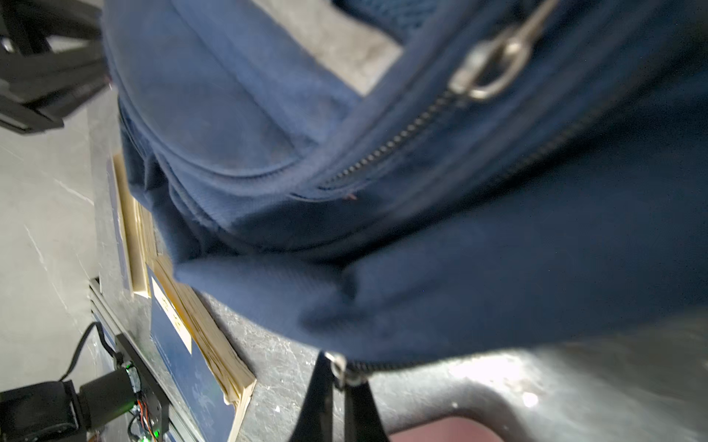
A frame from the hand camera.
In camera coordinates, the surface at 80,135 has a depth of 51.5 cm.
The photo places the surface at 626,344 at a depth of 8.5 cm.
Along the camera's viewing axis, the surface at 151,399 is 36.2 cm out.
Seen from the camera, the surface at 586,389 lies at a depth of 9.3 cm.
For the surface at 94,235 versus the surface at 110,225, closer to the camera is the surface at 110,225.
The camera sees the surface at 184,325 at a depth of 24.9 cm.
From the surface at 80,135 to the surface at 626,344 it is 79.6 cm.
The distance from the surface at 110,225 to the surface at 94,235 is 20.8 cm.
